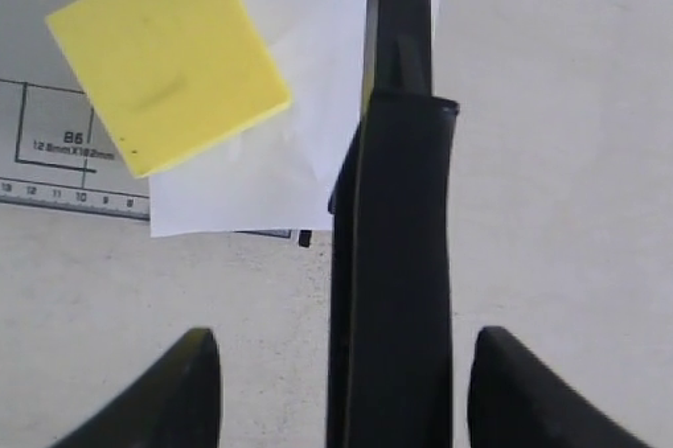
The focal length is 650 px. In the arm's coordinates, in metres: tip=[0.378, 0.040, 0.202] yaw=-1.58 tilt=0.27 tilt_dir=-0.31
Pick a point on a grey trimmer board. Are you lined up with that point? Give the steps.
Grey trimmer board: pixel (9, 69)
Going straight down, the gripper lands at: (347, 371)
Error right in the picture ≈ -0.125 m
Error up in the picture ≈ 0.069 m
Picture right, in the arm's axes = (cos(yaw), sin(yaw)) = (cos(-1.58), sin(-1.58)) = (-0.009, -1.000)
Picture up, in the arm's axes = (-sin(yaw), cos(yaw)) = (1.000, -0.009)
Move = error right · picture right + error up · picture up = -0.125 · (-0.009, -1.000) + 0.069 · (1.000, -0.009) = (0.070, 0.124) m
New position = tip + move = (0.378, 0.040) + (0.070, 0.124) = (0.448, 0.164) m
Length of the move = √(0.070² + 0.124²) = 0.142 m
Lined up (within 0.02 m)? 0.142 ≥ 0.02, so no
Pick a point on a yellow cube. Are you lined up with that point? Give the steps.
Yellow cube: pixel (169, 57)
Going straight down, the gripper lands at: (347, 371)
Error right in the picture ≈ -0.051 m
Error up in the picture ≈ 0.069 m
Picture right, in the arm's axes = (cos(yaw), sin(yaw)) = (cos(-1.58), sin(-1.58)) = (-0.009, -1.000)
Picture up, in the arm's axes = (-sin(yaw), cos(yaw)) = (1.000, -0.009)
Move = error right · picture right + error up · picture up = -0.051 · (-0.009, -1.000) + 0.069 · (1.000, -0.009) = (0.069, 0.050) m
New position = tip + move = (0.378, 0.040) + (0.069, 0.050) = (0.447, 0.090) m
Length of the move = √(0.069² + 0.050²) = 0.085 m
Lined up (within 0.02 m)? 0.085 ≥ 0.02, so no
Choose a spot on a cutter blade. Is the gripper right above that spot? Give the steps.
Cutter blade: pixel (393, 308)
Going straight down, the gripper lands at: (347, 371)
Error right in the picture ≈ 0.007 m
Error up in the picture ≈ 0.015 m
Picture right, in the arm's axes = (cos(yaw), sin(yaw)) = (cos(-1.58), sin(-1.58)) = (-0.009, -1.000)
Picture up, in the arm's axes = (-sin(yaw), cos(yaw)) = (1.000, -0.009)
Move = error right · picture right + error up · picture up = 0.007 · (-0.009, -1.000) + 0.015 · (1.000, -0.009) = (0.015, -0.007) m
New position = tip + move = (0.378, 0.040) + (0.015, -0.007) = (0.393, 0.033) m
Length of the move = √(0.015² + (-0.007)²) = 0.017 m
Lined up (within 0.02 m)? 0.017 < 0.02, so yes
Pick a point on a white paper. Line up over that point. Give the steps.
White paper: pixel (288, 163)
Going straight down, the gripper lands at: (347, 371)
Error right in the picture ≈ -0.009 m
Error up in the picture ≈ 0.032 m
Picture right, in the arm's axes = (cos(yaw), sin(yaw)) = (cos(-1.58), sin(-1.58)) = (-0.009, -1.000)
Picture up, in the arm's axes = (-sin(yaw), cos(yaw)) = (1.000, -0.009)
Move = error right · picture right + error up · picture up = -0.009 · (-0.009, -1.000) + 0.032 · (1.000, -0.009) = (0.032, 0.009) m
New position = tip + move = (0.378, 0.040) + (0.032, 0.009) = (0.410, 0.049) m
Length of the move = √(0.032² + 0.009²) = 0.033 m
Lined up before moving (within 0.02 m)? 0.033 ≥ 0.02, so no
